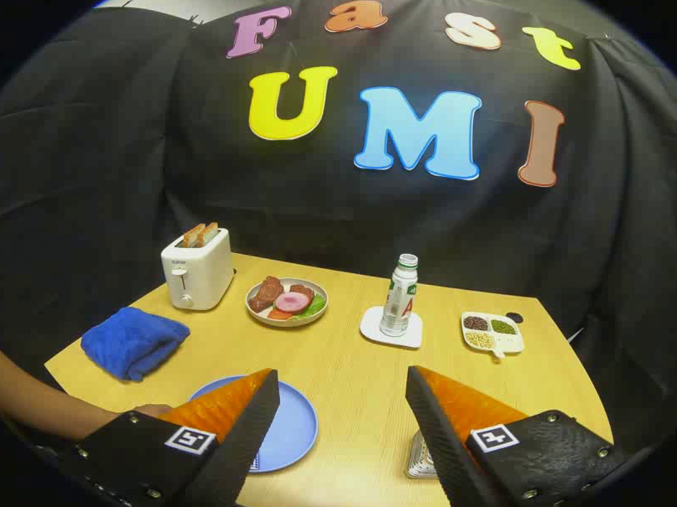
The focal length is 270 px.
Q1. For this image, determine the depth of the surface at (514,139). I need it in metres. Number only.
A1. 0.618

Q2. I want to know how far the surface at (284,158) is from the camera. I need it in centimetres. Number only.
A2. 85.5

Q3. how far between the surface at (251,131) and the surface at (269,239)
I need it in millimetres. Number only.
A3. 458

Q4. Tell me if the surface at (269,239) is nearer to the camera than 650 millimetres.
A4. no

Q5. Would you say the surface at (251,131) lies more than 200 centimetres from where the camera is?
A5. no

